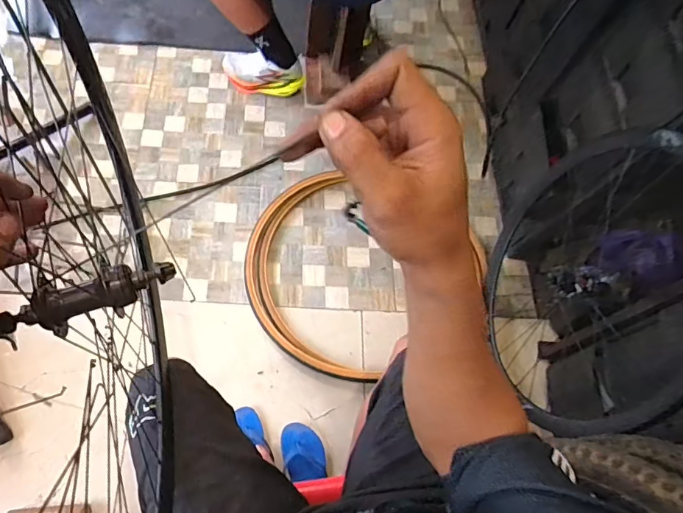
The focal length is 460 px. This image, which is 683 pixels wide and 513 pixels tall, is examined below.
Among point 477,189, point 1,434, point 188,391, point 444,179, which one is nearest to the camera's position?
point 444,179

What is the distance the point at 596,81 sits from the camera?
1212 millimetres

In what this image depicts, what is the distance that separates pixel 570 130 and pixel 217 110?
1.02 metres

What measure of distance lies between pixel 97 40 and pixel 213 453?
1.58 metres

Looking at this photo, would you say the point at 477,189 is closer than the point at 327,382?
No

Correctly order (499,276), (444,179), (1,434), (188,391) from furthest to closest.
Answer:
(499,276)
(1,434)
(188,391)
(444,179)

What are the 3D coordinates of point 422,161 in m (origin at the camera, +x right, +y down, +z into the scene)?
(0.042, -0.052, 0.278)

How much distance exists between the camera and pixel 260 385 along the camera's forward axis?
1.12 meters

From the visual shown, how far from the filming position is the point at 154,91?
59.99 inches

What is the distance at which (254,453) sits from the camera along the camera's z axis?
2.031 feet

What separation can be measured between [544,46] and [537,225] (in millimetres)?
447

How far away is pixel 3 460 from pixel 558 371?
1.29 metres

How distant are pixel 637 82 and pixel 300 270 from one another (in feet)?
2.76

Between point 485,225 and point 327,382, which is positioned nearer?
point 327,382

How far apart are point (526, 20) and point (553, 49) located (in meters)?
0.33

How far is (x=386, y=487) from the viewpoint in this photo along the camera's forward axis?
581mm

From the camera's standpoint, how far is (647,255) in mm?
1092

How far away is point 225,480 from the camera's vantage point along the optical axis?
561 mm

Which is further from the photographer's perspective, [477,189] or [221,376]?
[477,189]

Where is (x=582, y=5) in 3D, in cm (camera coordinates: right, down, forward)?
(51.7, -54.7, 120.0)

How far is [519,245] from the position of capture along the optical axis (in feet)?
4.47

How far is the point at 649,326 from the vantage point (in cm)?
89.4

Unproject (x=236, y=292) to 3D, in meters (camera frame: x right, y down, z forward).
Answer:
(-0.297, 0.104, 1.236)
